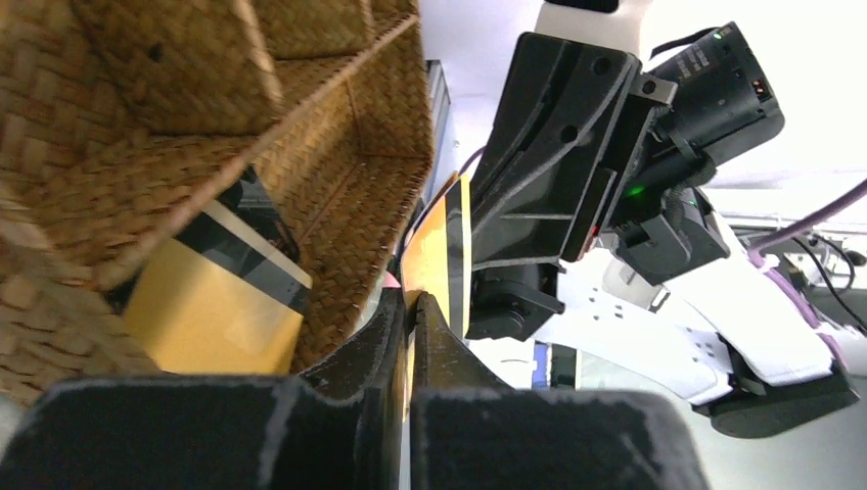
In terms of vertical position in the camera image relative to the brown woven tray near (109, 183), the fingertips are further down.
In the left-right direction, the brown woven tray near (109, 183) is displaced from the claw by 9 cm to the left.
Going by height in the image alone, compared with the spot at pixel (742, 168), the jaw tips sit lower.
